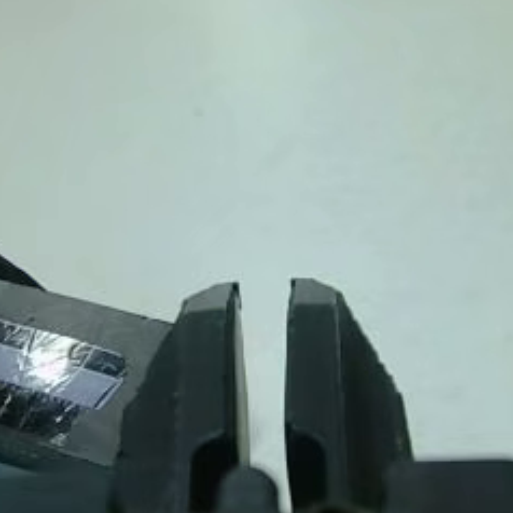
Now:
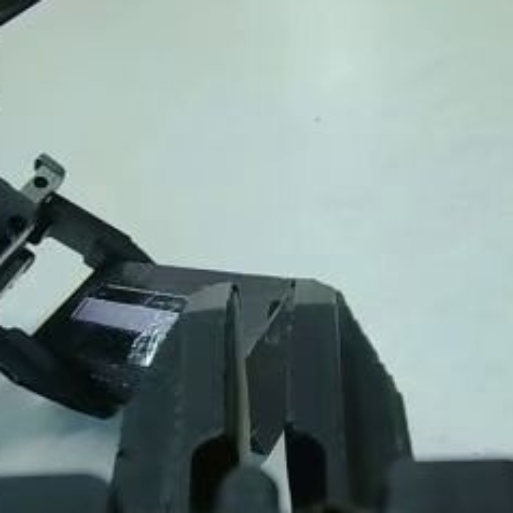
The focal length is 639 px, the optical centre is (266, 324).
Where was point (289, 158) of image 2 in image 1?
[177, 158]
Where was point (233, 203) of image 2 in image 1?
[120, 214]
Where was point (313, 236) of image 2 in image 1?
[203, 245]
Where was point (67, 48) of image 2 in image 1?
out of view
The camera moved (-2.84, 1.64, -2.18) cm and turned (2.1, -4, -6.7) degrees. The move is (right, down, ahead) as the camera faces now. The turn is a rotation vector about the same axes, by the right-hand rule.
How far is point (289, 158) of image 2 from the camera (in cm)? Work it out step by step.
Same point in image 1: (177, 158)
Lens distortion: small
Without the rotation = (177, 158) rotated by (-2.1, 4, 6.7) degrees = (241, 177)
Shift in x = 241 − 289 = -48 px
Pixels from centre = 241 − 266 = -25 px
Depth = (focal length × move right − pixels from centre × move ahead) ÷ shift = (639 × (-2.84) − (-25) × (-2.18)) ÷ (-48) = (-1814.76 − 54.5) ÷ (-48) = -1869.26 ÷ (-48) = 38.9 cm
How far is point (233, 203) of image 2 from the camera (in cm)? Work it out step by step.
Same point in image 1: (120, 214)
Lens distortion: small
Without the rotation = (120, 214) rotated by (-2.1, 4, 6.7) degrees = (179, 226)
Shift in x = 179 − 233 = -54 px
Pixels from centre = 179 − 266 = -87 px
Depth = (focal length × move right − pixels from centre × move ahead) ÷ shift = (639 × (-2.84) − (-87) × (-2.18)) ÷ (-54) = (-1814.76 − 189.66) ÷ (-54) = -2004.42 ÷ (-54) = 37.1 cm
